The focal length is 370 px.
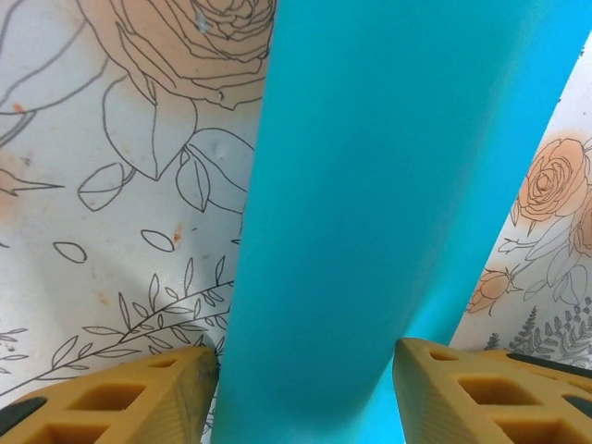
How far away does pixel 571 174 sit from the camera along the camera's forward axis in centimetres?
11.1

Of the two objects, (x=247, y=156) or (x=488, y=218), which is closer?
(x=247, y=156)

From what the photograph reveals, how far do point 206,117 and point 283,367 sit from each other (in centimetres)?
6.1

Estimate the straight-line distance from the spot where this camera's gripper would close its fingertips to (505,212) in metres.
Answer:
0.069

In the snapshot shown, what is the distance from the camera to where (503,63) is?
7.6 centimetres

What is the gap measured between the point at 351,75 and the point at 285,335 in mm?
58

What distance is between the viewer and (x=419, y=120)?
7.4 centimetres

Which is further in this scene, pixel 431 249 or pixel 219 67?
pixel 431 249

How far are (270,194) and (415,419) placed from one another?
0.058m

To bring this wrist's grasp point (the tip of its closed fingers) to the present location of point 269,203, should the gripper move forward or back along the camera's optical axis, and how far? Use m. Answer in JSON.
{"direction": "back", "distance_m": 0.019}

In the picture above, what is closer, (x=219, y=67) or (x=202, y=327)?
(x=219, y=67)

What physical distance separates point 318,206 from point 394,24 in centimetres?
3.7

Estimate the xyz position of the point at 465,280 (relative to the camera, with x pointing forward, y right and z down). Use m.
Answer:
(0.109, 0.052, 0.018)

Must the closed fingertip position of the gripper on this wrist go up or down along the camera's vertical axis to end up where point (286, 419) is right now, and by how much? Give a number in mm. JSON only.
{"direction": "down", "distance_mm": 18}

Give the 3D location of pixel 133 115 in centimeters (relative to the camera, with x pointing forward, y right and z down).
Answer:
(6.2, -2.7, -1.8)

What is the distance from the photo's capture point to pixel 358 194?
76 millimetres

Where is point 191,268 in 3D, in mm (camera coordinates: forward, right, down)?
(79, -22, 10)

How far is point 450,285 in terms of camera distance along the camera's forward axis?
0.345 feet

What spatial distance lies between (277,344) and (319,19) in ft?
0.226

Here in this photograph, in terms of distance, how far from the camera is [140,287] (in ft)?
0.251

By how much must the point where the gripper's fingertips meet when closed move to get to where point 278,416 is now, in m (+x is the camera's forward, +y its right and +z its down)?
(0.002, -0.005, 0.016)

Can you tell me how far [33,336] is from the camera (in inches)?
2.87

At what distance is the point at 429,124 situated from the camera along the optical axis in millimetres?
75

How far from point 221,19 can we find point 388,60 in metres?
0.031

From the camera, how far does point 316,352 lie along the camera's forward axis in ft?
0.292
